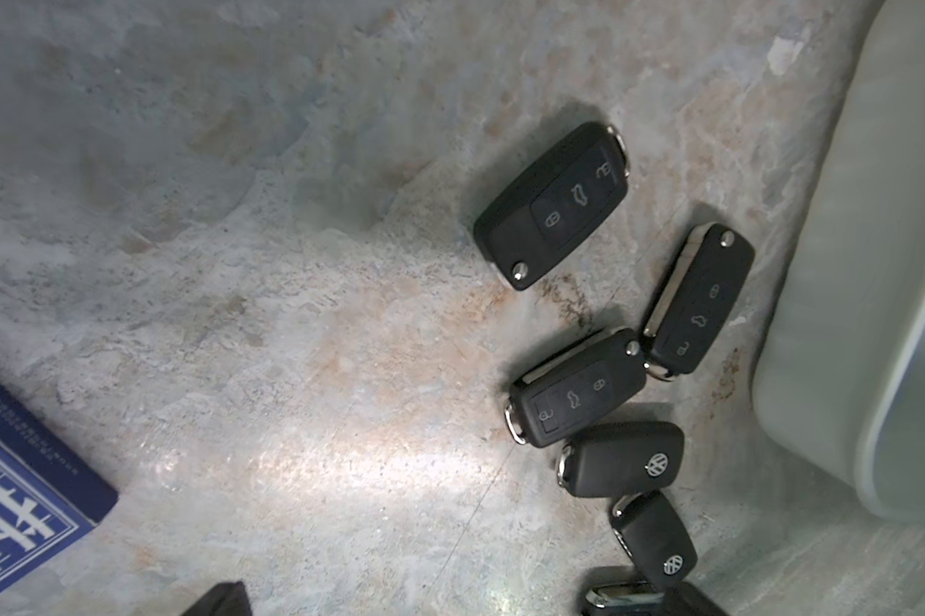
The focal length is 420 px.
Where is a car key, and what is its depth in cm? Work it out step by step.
Location: (579, 386)
Edge pixels: (507, 428), (641, 350)
Apparent size = √((641 − 507)² + (428 − 350)²) = 155 px
True size ≈ 6.7 cm
Depth = focal length × true size / apparent size = 420 × 6.7 / 155 = 18.2 cm
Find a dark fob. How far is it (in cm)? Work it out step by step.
Location: (571, 187)
Edge pixels: (492, 260), (622, 144)
Apparent size = √((622 − 492)² + (260 − 144)²) = 174 px
True size ≈ 6.5 cm
Depth = focal length × true size / apparent size = 420 × 6.5 / 174 = 15.7 cm
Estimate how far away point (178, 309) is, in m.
0.145
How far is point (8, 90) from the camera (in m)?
0.118
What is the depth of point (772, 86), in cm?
18.6
